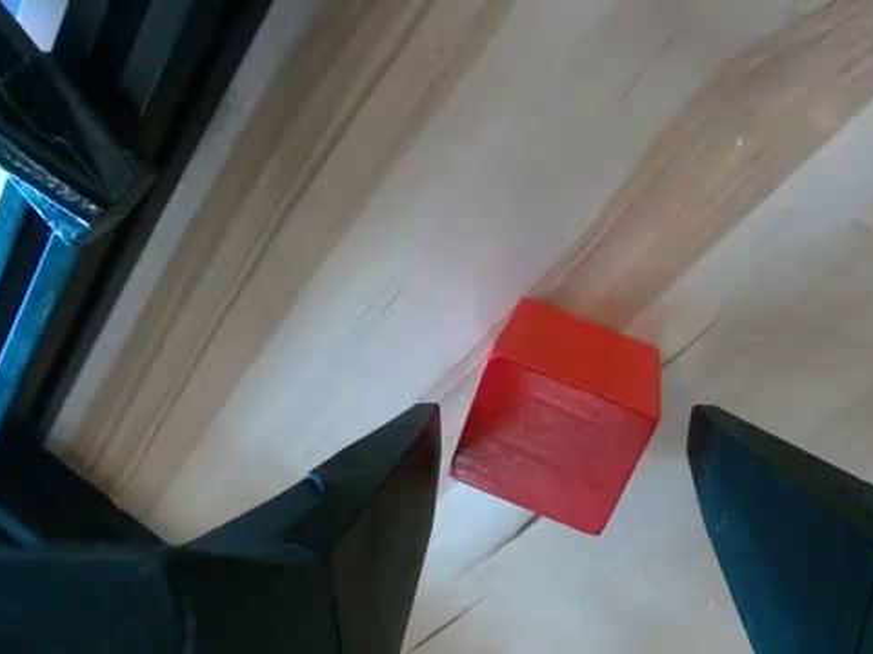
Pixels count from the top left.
Give me the side offset to the red cube at column 562, row 416, measured from the fingertips. Answer in m. Answer in a sentence. My estimate is 0.003 m left.
If I want the jaws centered on the red cube at column 562, row 416 vertically in the wrist view, how far up or down do I go? Answer in m. Tell me briefly. Just 0.008 m up.
